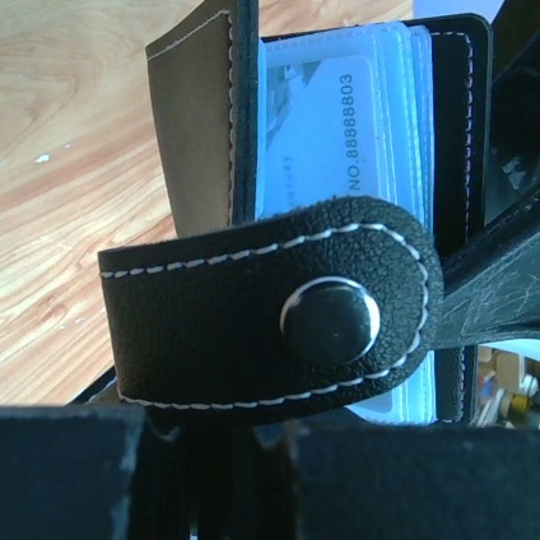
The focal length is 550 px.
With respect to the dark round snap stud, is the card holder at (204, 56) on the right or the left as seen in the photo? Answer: left
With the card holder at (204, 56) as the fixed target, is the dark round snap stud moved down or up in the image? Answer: up
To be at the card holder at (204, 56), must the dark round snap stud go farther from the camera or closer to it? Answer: farther
